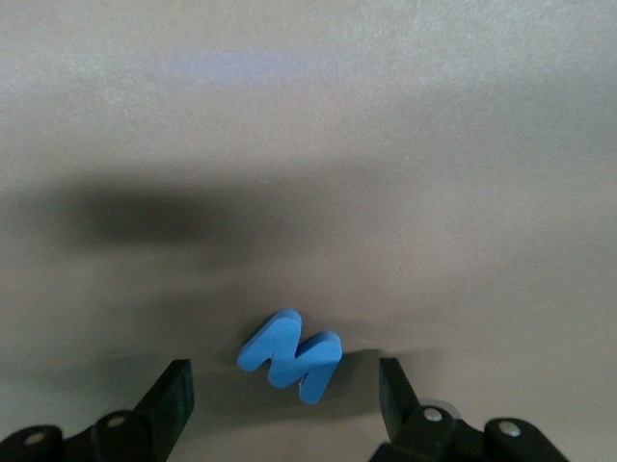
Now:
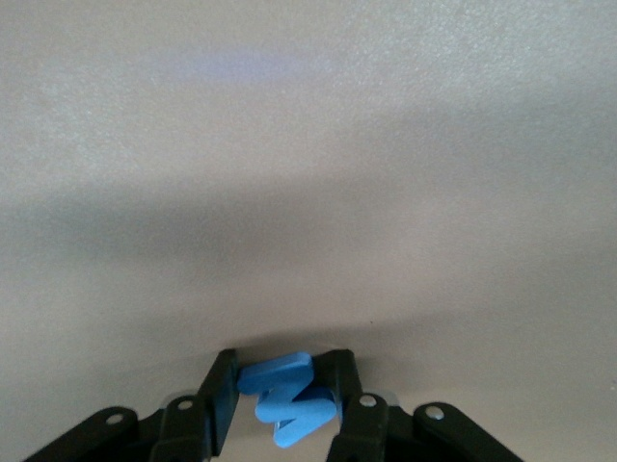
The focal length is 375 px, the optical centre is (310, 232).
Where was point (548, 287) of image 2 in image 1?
[591, 233]
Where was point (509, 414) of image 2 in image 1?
[542, 368]
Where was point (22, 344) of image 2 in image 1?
[47, 288]
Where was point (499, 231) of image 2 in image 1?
[541, 171]
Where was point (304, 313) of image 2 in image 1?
[331, 258]
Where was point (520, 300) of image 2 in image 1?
[559, 247]
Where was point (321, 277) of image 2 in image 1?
[350, 220]
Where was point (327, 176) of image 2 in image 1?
[358, 110]
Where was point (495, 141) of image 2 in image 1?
[541, 70]
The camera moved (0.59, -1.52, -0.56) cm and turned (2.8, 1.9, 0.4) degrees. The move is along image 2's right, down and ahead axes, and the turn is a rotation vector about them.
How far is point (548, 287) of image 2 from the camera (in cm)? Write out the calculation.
Match in image 1: (591, 233)
Lens distortion: small
Corrected for the turn = (591, 233) rotated by (-2.8, -1.9, -0.4) degrees = (572, 249)
Parallax in y = 249 − 287 = -38 px
Pixels from centre = 249 − 232 = 17 px
Depth = (focal length × move down − pixels from centre × move ahead) / parallax = (375 × (-1.52) − 17 × (-0.56)) / (-38) = (-570 − (-9.52)) / (-38) = -560.48 / (-38) = 14.7 cm
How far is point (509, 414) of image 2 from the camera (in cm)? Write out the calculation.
Match in image 1: (542, 368)
Lens distortion: small
Corrected for the turn = (542, 368) rotated by (-2.8, -1.9, -0.4) degrees = (530, 385)
Parallax in y = 385 − 414 = -29 px
Pixels from centre = 385 − 232 = 153 px
Depth = (focal length × move down − pixels from centre × move ahead) / parallax = (375 × (-1.52) − 153 × (-0.56)) / (-29) = (-570 − (-85.68)) / (-29) = -484.32 / (-29) = 16.7 cm
